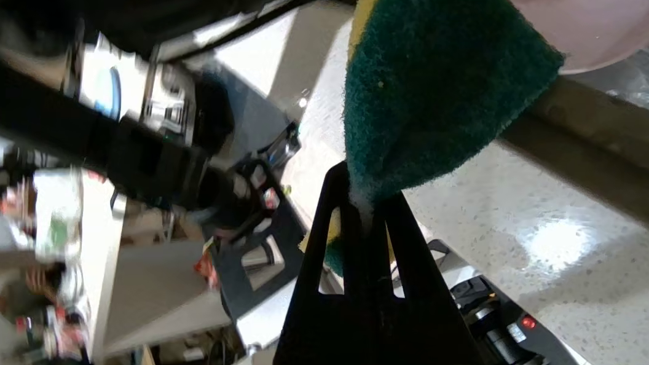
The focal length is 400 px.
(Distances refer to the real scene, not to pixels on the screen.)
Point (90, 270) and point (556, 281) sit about 1557 mm from each other.
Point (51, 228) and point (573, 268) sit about 1638 mm from each other.
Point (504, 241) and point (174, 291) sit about 1718 mm from each other.
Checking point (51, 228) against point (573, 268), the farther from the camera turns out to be point (51, 228).
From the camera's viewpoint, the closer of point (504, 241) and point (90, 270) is point (504, 241).
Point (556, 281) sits 287 mm from the camera.
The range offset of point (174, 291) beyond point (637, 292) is 1509 mm.
